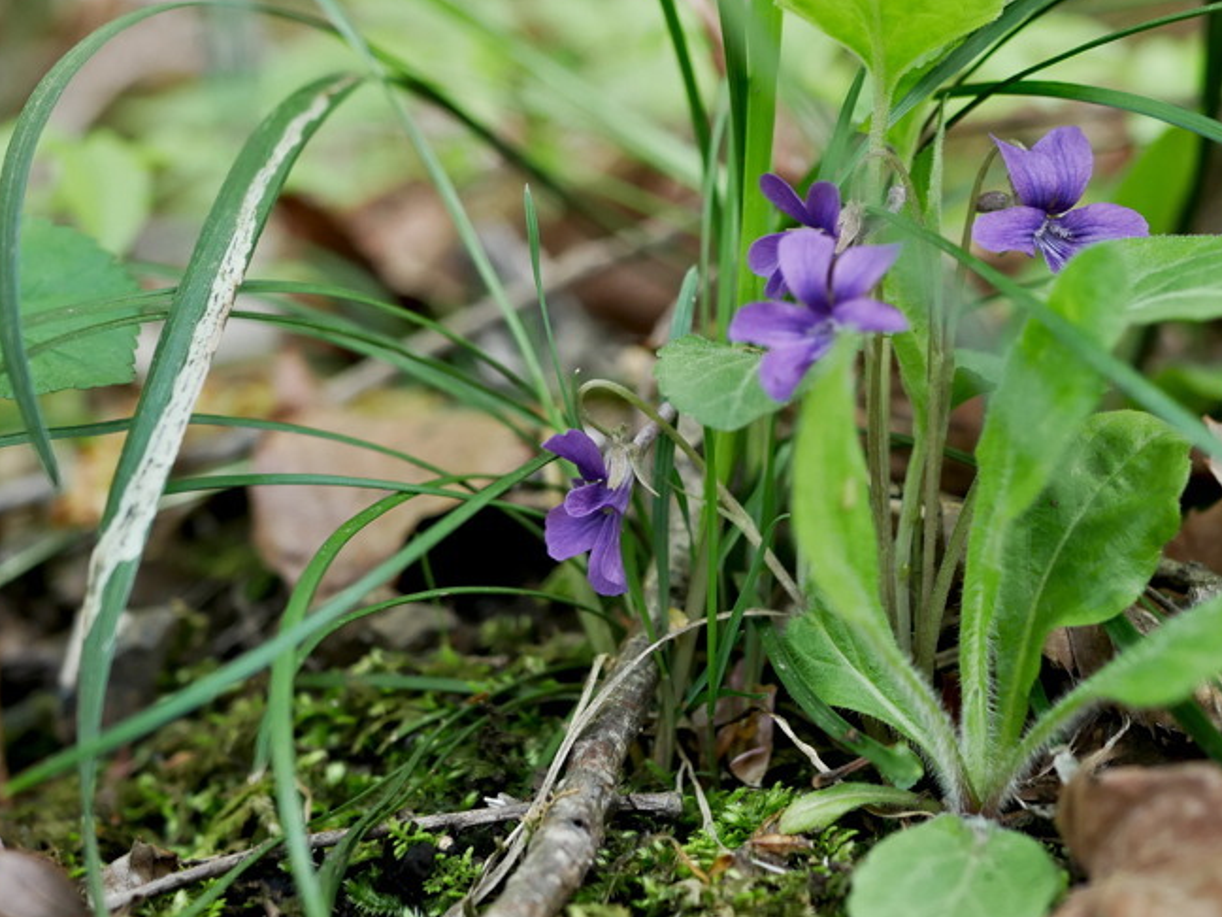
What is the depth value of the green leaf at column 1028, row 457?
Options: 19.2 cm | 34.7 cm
19.2 cm
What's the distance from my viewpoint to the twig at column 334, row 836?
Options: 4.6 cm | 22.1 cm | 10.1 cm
22.1 cm
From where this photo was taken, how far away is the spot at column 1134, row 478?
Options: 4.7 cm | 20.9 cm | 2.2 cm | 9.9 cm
20.9 cm
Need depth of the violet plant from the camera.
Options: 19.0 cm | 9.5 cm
19.0 cm
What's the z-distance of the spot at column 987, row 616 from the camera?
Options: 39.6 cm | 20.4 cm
20.4 cm
